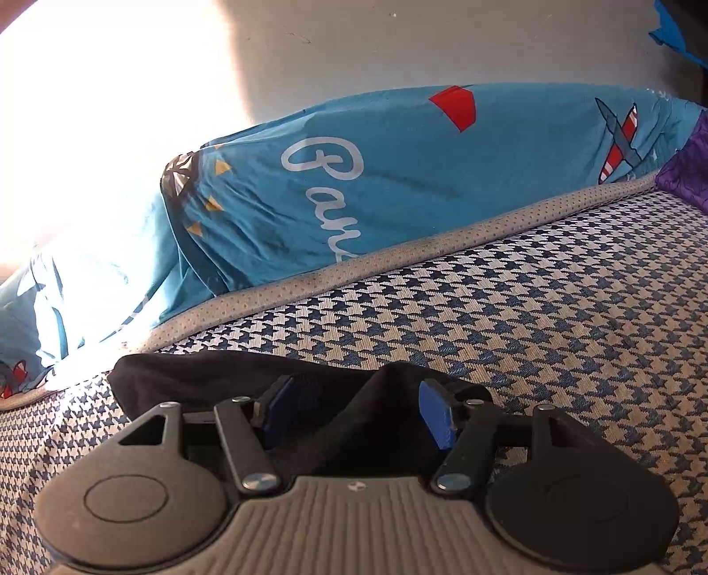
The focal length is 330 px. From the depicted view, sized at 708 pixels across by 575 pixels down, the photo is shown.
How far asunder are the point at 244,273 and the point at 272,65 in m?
0.267

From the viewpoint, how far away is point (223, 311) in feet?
1.106

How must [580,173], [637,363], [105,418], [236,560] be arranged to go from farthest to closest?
1. [580,173]
2. [105,418]
3. [637,363]
4. [236,560]

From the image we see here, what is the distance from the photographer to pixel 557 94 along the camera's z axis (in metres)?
0.329

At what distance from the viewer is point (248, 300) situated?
0.337 metres

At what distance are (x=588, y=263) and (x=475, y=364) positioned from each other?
0.179 metres

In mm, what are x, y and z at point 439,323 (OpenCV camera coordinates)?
(70, 14, 270)

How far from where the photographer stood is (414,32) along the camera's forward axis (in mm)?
320

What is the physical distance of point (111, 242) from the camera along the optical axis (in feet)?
1.035

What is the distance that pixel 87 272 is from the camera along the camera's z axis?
0.319m

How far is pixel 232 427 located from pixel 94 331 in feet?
1.383

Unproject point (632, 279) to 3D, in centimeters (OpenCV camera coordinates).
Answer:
(27.7, -2.8, 24.4)

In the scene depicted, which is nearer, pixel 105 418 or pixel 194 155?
pixel 105 418

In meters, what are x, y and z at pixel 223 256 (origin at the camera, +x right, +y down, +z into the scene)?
(-0.147, -0.056, 0.342)

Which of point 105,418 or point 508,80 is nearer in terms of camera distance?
point 105,418

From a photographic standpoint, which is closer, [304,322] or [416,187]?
[304,322]

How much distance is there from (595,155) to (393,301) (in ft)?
1.291

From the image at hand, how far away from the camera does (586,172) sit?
36.1 cm

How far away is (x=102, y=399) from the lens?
0.294m

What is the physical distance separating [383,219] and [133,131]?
1.167 feet

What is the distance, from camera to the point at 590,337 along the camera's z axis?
217 millimetres

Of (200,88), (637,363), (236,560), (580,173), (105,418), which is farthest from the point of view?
(580,173)

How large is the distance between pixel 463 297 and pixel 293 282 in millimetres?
173
